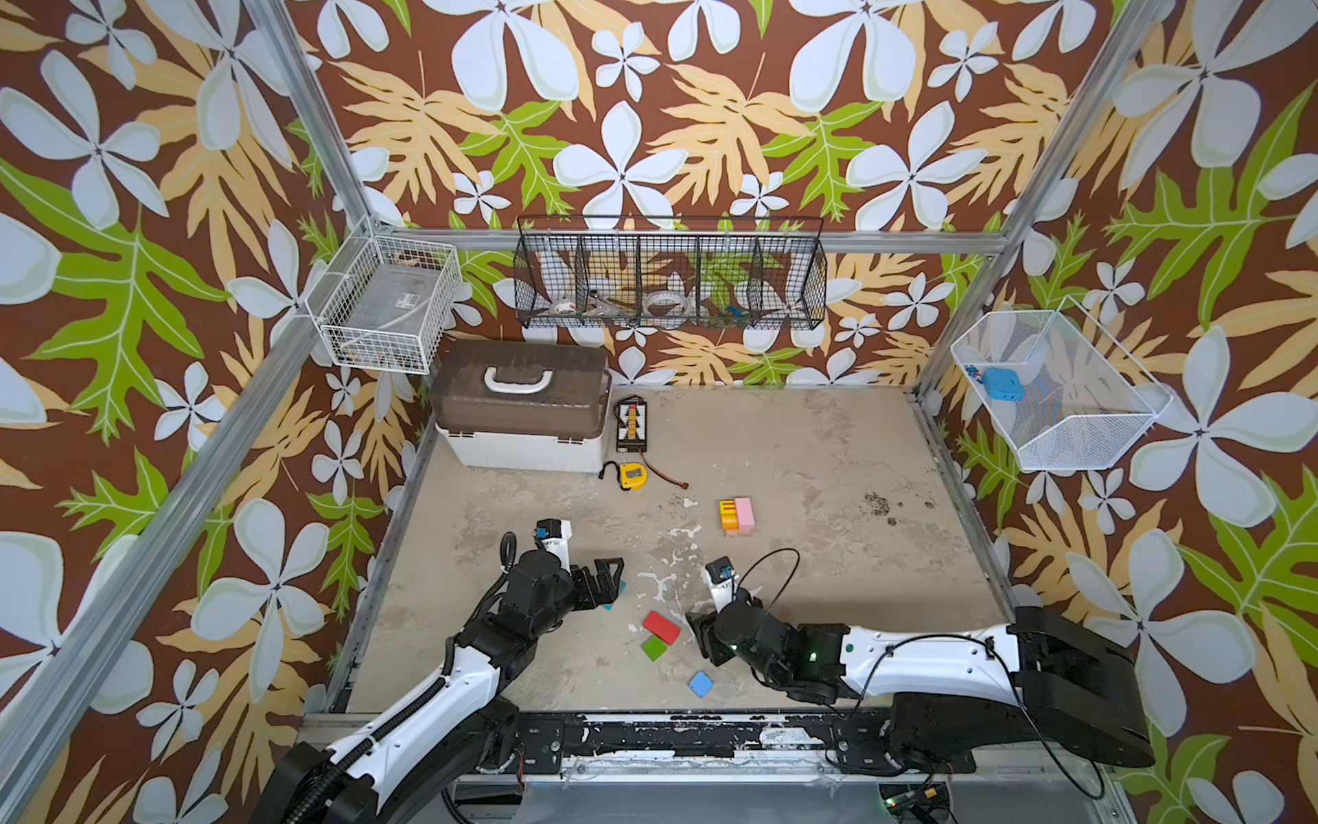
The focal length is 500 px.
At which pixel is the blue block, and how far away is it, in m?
(701, 684), 0.808 m
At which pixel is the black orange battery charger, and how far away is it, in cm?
(631, 422), 114.2 cm
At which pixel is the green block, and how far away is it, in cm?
(655, 648), 84.8 cm
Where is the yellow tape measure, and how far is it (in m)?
(634, 476), 1.042 m
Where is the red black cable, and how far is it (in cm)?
(682, 484), 105.1 cm
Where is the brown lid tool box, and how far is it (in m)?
(522, 419), 0.966 m
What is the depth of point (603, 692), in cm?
81.3
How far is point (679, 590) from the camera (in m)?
0.913
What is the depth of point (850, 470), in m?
1.084
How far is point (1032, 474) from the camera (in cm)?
89.9
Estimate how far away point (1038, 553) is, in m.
0.890
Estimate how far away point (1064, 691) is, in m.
0.425
